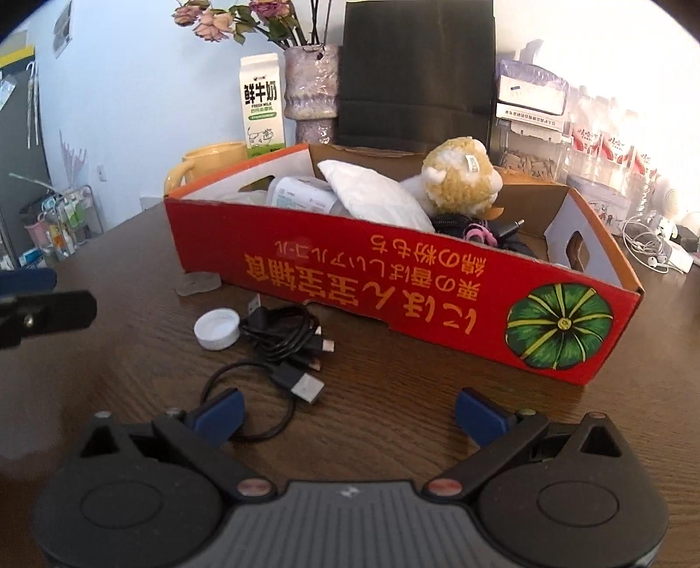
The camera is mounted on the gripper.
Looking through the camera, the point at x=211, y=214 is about 20.1 cm away.
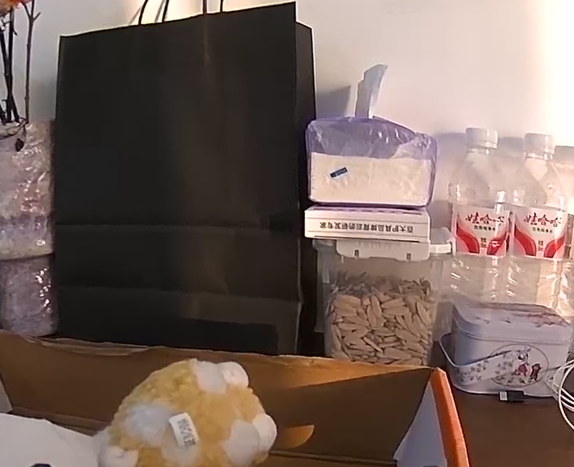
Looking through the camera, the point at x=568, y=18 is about 49.8 cm away.
